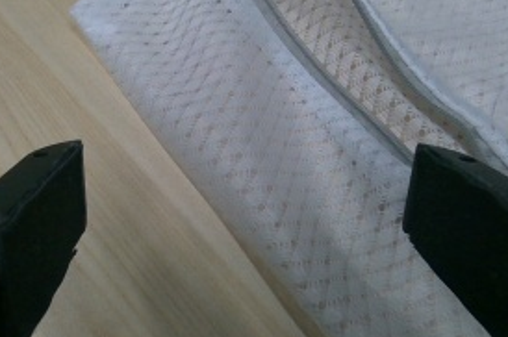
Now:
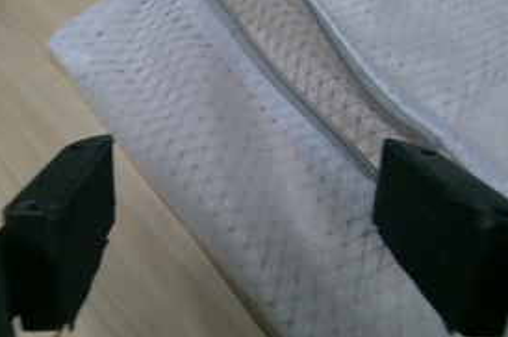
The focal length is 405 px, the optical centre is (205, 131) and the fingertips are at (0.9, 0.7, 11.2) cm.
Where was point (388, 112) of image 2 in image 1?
[424, 97]
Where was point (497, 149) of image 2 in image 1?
out of view
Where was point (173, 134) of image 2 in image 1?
[201, 108]
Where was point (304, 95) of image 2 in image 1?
[336, 78]
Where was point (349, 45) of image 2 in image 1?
[385, 29]
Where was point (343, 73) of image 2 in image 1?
[377, 57]
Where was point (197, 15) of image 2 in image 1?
out of view
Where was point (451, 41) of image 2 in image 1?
[486, 33]
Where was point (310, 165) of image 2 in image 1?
[341, 148]
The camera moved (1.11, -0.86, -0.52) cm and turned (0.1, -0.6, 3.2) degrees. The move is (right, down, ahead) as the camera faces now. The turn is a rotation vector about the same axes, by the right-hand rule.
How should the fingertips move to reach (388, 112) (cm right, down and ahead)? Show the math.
In image 1: (424, 97)
Lens distortion: small
Without the rotation = (424, 97) rotated by (-0.1, 0.6, -3.2) degrees = (427, 85)
Shift in x = 427 − 388 = 39 px
Pixels from centre = 427 − 205 = 222 px
Depth = (focal length × move right − pixels from centre × move ahead) ÷ shift = (405 × 1.11 − 222 × (-0.52)) ÷ 39 = (449.55 − (-115.44)) ÷ 39 = 564.99 ÷ 39 = 14.5 cm
Right of the camera = (x − centre x) × depth ÷ focal length = (388 − 205) × 14.5 ÷ 405 = 6.6 cm
Down from the camera = (y − centre y) × depth ÷ focal length = (112 − 131) × 14.5 ÷ 405 = -0.7 cm
From the fingertips = (right, down, depth) − fingertips = (6.6, -0.7, 14.5) − (0.9, 0.7, 11.2) = (5.7, -1.4, 3.3) cm
Between the fingers? no
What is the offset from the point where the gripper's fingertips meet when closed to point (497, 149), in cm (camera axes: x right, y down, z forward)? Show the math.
In image 1: out of view, so can't triangulate
Depth ≈ 14.3 cm
Right of the camera ≈ 10.5 cm
Down from the camera ≈ 0.6 cm
From the fingertips = (right, down, depth) − fingertips = (10.5, 0.6, 14.3) − (0.9, 0.7, 11.2) = (9.6, -0.1, 3.1) cm
Between the fingers? no
